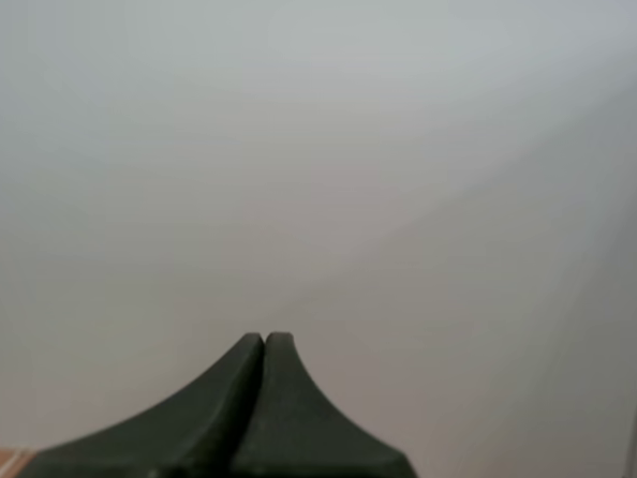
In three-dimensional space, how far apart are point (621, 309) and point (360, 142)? Approximately 404 mm.
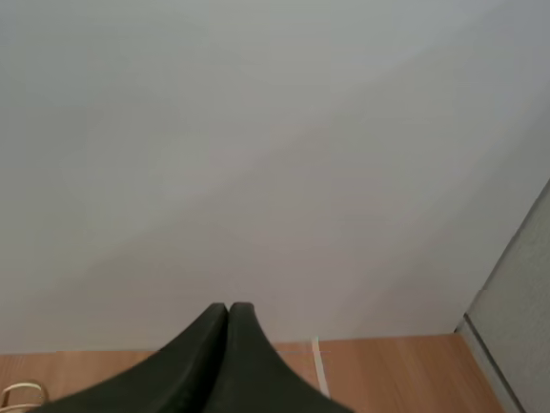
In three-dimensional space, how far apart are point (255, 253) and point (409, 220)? Approximately 204 mm.
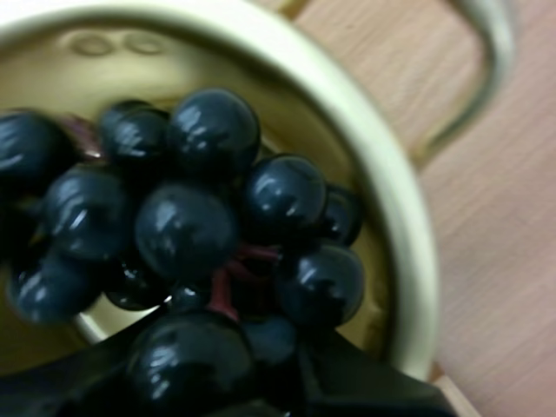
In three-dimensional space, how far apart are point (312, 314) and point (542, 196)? Approximately 135 mm.
